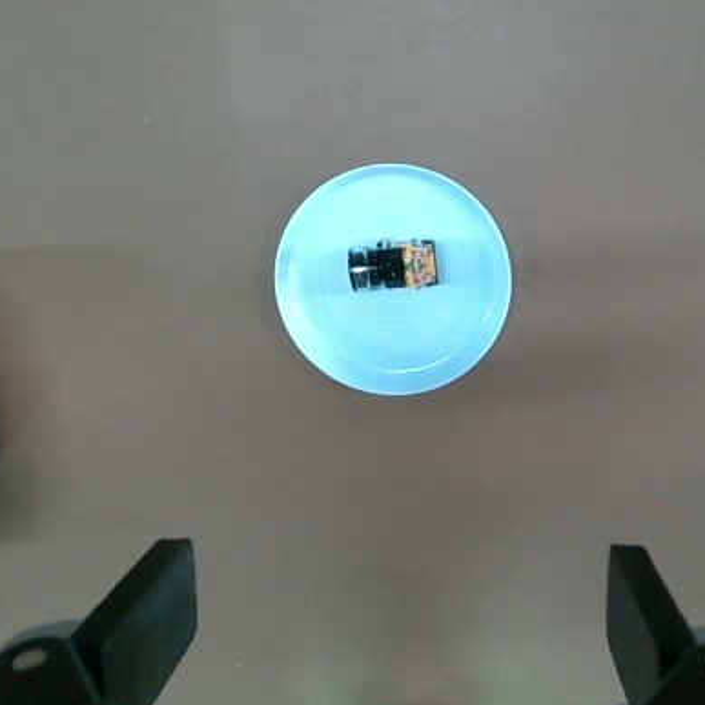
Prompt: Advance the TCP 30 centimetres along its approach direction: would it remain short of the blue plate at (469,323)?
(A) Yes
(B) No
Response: (A)

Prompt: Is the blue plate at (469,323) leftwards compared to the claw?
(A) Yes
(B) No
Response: (B)

